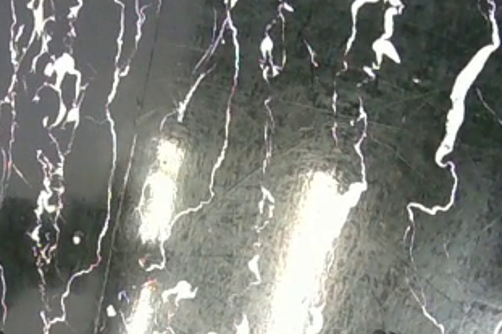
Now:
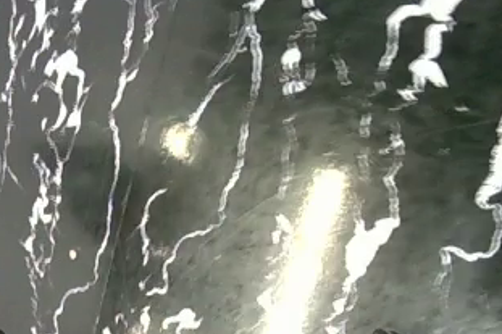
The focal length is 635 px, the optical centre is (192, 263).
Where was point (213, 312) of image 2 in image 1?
[207, 281]
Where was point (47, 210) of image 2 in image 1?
[51, 201]
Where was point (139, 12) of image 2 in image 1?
[129, 14]
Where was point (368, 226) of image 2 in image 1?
[342, 190]
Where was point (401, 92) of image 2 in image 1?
[362, 70]
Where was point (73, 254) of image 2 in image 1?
[77, 239]
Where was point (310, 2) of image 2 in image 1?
out of view
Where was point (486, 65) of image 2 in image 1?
[434, 41]
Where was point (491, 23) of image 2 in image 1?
[436, 4]
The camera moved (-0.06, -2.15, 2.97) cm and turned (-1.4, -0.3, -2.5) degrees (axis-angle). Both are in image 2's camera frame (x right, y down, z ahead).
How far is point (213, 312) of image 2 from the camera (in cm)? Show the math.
In image 1: (207, 281)
Lens distortion: small
Corrected for the turn = (207, 281) rotated by (1.4, 0.3, 2.5) degrees = (210, 266)
Parallax in y = 266 - 312 = -46 px
Pixels from centre = 266 - 263 = 3 px
Depth = (focal length · move down - pixels from centre · move ahead) / parallax = (635 · (-2.15) - 3 · 2.97) / (-46) = (-1365.25 - 8.91) / (-46) = -1374.16 / (-46) = 29.9 cm
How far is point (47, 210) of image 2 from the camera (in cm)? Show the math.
In image 1: (51, 201)
Lens distortion: small
Corrected for the turn = (51, 201) rotated by (1.4, 0.3, 2.5) degrees = (57, 179)
Parallax in y = 179 - 210 = -31 px
Pixels from centre = 179 - 263 = -84 px
Depth = (focal length · move down - pixels from centre · move ahead) / parallax = (635 · (-2.15) - (-84) · 2.97) / (-31) = (-1365.25 - (-249.48)) / (-31) = -1115.77 / (-31) = 36.0 cm
